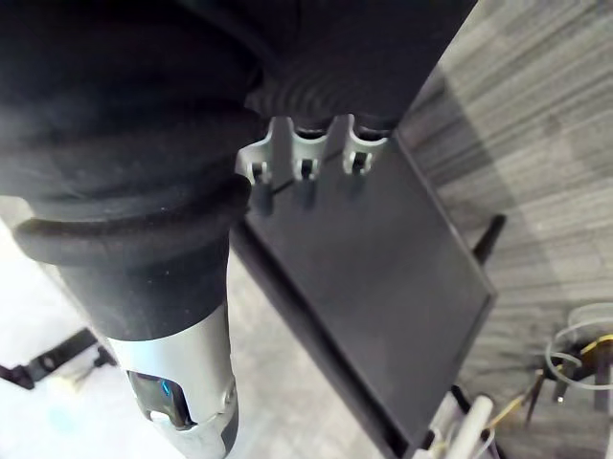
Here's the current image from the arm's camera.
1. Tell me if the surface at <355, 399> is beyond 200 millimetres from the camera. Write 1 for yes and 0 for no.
1
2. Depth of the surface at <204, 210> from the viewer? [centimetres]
Estimated at 6.0 centimetres.
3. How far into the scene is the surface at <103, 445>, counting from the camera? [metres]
The surface at <103, 445> sits about 0.594 metres away.
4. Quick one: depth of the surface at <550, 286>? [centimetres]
67.8 centimetres from the camera.
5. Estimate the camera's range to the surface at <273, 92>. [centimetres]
Around 7.6 centimetres.
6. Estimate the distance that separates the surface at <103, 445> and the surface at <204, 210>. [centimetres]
They're about 79.1 centimetres apart.
